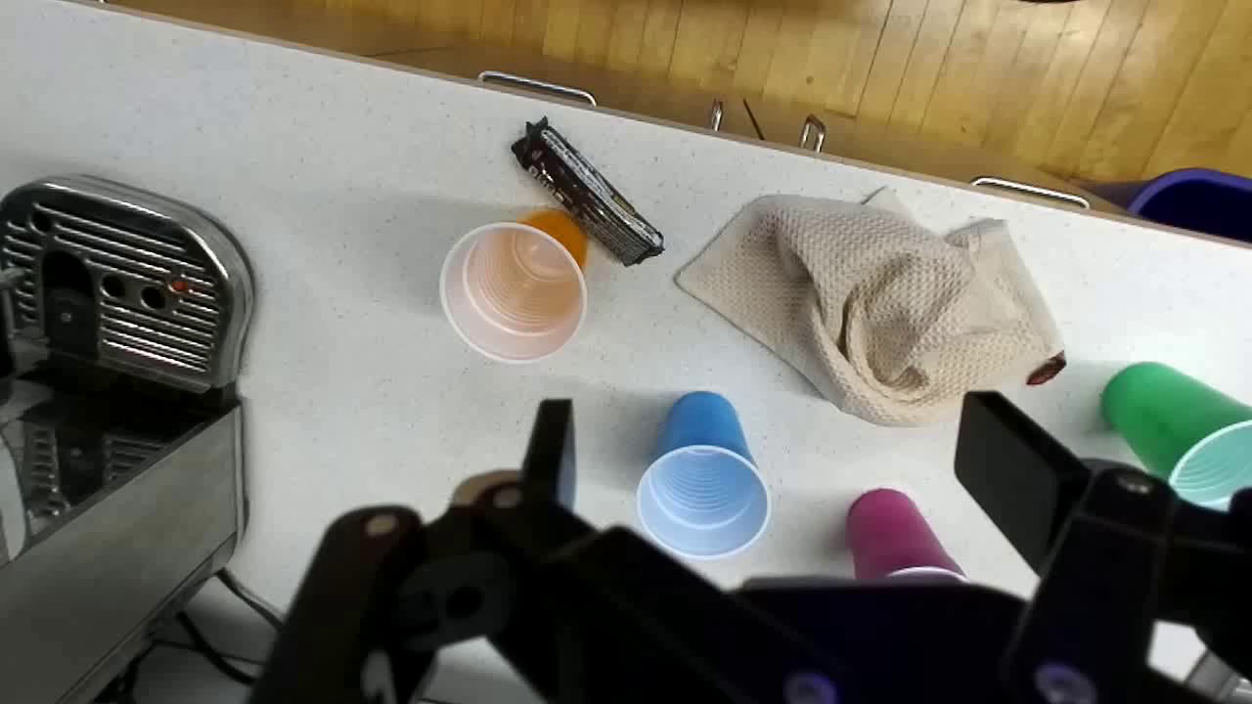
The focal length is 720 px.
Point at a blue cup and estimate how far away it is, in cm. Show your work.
Position in the image: (701, 500)
Opposite edges: (667, 415), (723, 555)
Apparent size = sqrt((723 - 667)**2 + (555 - 415)**2) = 151 px
Physical size ~ 11.2 cm
Distance = focal length * physical size / apparent size = 720 * 11.2 / 151 = 53.4 cm
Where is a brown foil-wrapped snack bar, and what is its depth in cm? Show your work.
Position in the image: (550, 157)
Opposite edges: (525, 135), (648, 257)
Apparent size = sqrt((648 - 525)**2 + (257 - 135)**2) = 173 px
Physical size ~ 12.0 cm
Distance = focal length * physical size / apparent size = 720 * 12.0 / 173 = 49.9 cm
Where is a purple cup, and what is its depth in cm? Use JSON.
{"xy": [897, 550], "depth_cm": 53.6}
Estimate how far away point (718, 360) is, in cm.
56.9
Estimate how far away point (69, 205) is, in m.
0.536
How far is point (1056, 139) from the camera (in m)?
1.246
